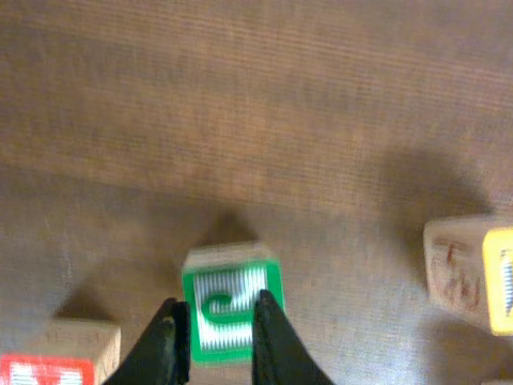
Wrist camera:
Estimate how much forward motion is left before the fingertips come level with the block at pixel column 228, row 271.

Estimated 0.015 metres.

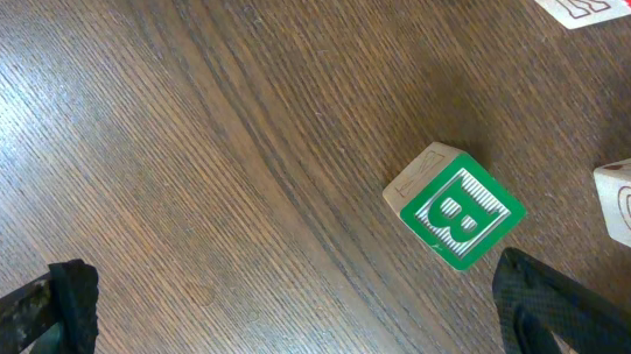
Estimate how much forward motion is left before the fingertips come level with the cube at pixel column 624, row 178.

Estimated 0.046 metres.

